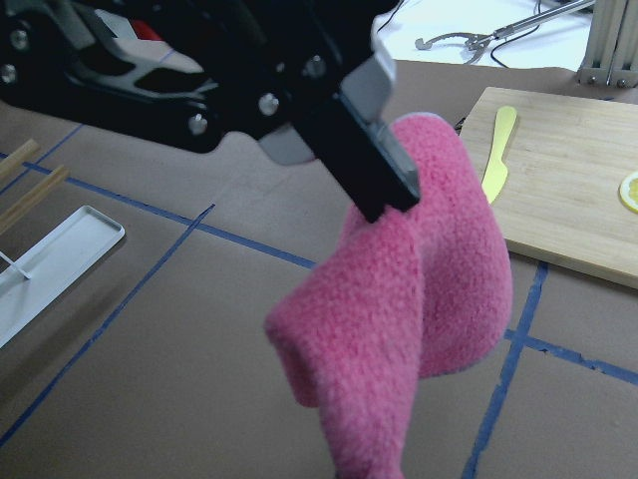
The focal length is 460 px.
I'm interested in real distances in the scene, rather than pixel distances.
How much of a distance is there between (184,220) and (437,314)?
0.486 m

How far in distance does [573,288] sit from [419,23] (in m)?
0.779

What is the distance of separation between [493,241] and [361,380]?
0.240 ft

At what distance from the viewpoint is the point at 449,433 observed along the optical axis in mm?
360

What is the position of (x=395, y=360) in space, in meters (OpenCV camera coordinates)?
(0.023, 0.038, 0.142)

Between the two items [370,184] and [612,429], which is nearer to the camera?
[370,184]

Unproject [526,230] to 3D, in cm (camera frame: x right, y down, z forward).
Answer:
(20.1, -0.8, 44.8)

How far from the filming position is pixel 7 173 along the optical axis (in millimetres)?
539

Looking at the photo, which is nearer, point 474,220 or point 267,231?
point 474,220

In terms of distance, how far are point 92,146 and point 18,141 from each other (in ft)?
0.652

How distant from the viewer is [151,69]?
5.10 inches

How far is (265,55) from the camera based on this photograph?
110mm

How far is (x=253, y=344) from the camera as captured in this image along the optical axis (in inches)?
17.97

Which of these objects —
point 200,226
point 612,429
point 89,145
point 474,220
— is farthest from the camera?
point 89,145

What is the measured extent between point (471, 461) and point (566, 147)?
0.350 metres

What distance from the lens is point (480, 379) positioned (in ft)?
1.250

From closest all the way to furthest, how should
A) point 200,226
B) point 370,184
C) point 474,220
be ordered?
point 370,184 < point 474,220 < point 200,226

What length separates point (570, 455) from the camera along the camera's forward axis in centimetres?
33.1

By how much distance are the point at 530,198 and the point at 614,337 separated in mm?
157

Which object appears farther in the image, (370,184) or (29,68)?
(370,184)

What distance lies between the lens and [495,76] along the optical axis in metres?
0.645

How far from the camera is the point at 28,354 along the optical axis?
1.697 feet

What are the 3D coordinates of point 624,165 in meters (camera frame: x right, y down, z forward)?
(0.312, -0.075, 0.471)
